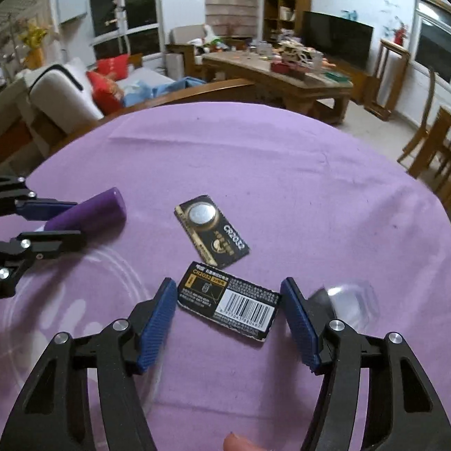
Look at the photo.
How broad is the black battery card at pixel (233,303)? 3.0 cm.
